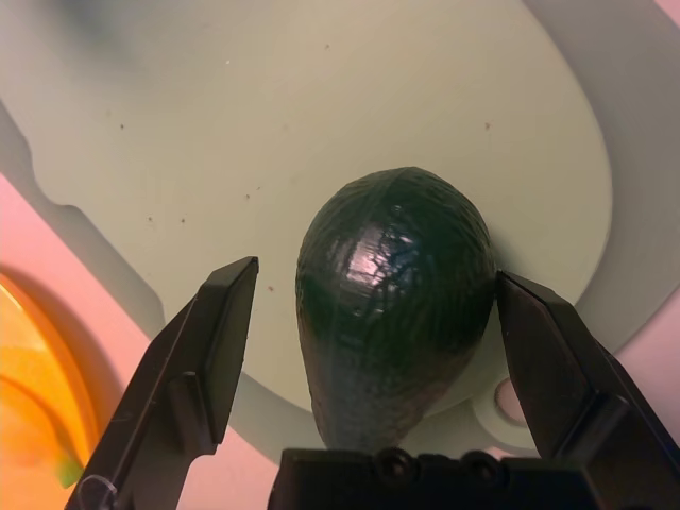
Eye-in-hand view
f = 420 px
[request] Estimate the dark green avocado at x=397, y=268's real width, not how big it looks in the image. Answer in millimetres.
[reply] 52
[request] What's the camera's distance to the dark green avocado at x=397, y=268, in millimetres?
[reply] 96
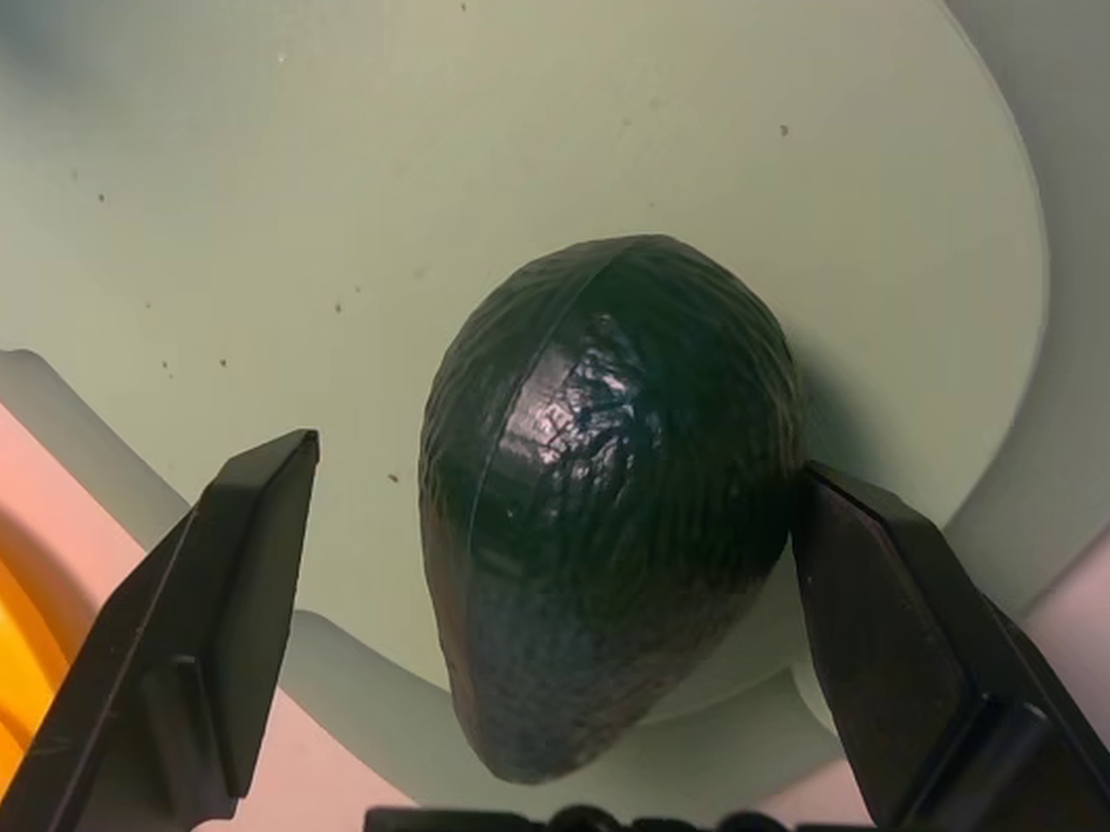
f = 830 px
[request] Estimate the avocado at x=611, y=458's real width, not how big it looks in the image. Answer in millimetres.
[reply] 51
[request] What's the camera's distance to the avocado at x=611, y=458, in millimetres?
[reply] 97
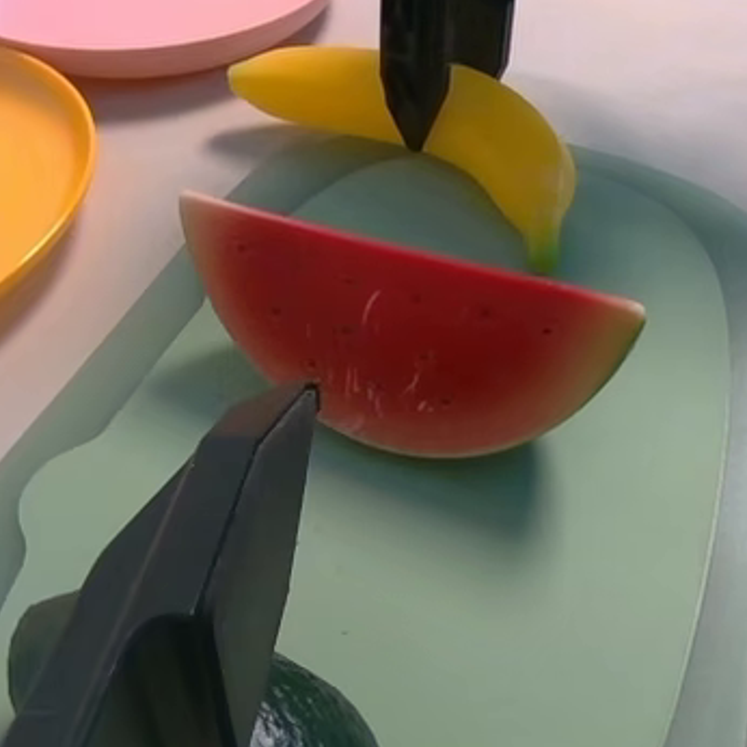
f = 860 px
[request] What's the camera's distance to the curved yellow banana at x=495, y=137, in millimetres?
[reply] 322
